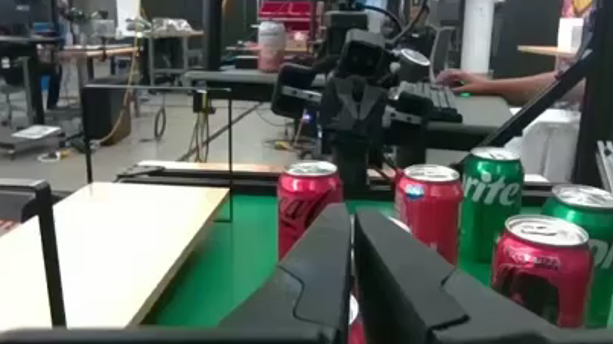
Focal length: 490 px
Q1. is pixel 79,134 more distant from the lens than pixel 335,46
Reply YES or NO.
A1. YES

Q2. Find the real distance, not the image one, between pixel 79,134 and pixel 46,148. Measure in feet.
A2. 1.1

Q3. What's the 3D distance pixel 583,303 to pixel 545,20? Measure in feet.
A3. 13.7

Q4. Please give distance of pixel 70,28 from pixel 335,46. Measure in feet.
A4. 15.0

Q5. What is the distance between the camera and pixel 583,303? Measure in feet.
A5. 1.1

